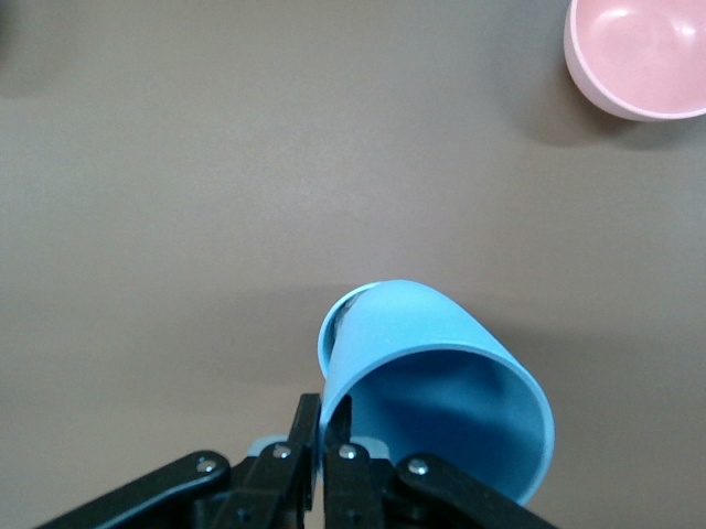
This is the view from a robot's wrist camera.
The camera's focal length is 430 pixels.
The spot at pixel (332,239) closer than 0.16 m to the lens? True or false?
False.

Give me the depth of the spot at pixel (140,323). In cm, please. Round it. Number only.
37

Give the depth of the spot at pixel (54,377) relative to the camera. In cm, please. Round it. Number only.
38

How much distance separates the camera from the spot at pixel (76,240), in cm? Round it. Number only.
37

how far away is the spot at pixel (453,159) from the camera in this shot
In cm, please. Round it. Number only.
35

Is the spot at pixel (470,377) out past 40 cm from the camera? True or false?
False.

